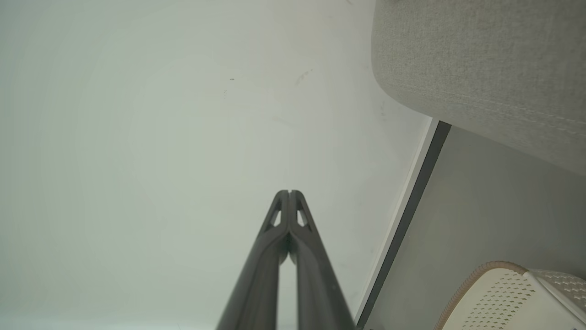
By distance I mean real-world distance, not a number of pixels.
| spatial distance pixel (507, 267) to pixel (421, 186) | 14 inches. |
| sensor-to-pixel (425, 178) distance | 25 inches. |
| line length pixel (380, 145) to pixel (504, 59) | 18 inches. |
| pixel (425, 178) to pixel (527, 94) dist | 22 inches. |
| camera-to-pixel (527, 94) distance | 6 inches. |
| pixel (504, 59) depth value | 6 inches. |
| nearer the camera, pixel (507, 267) or pixel (136, 290) | Pixel (507, 267). |
